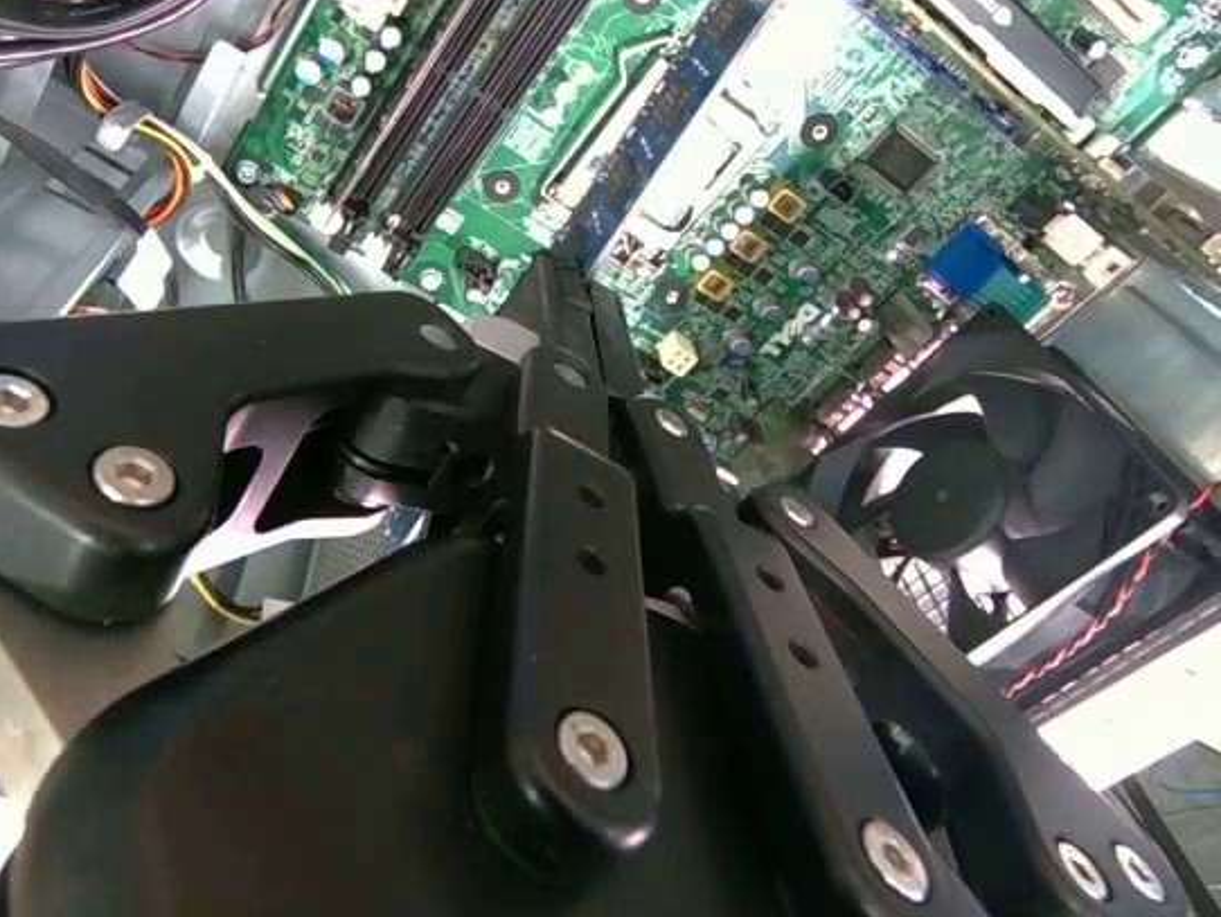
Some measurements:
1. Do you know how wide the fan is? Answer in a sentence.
A gripper closing on the fan needs an opening of about 6.2 cm.
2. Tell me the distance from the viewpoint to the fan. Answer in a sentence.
Along the camera's viewing axis, the fan is 24.0 cm out.
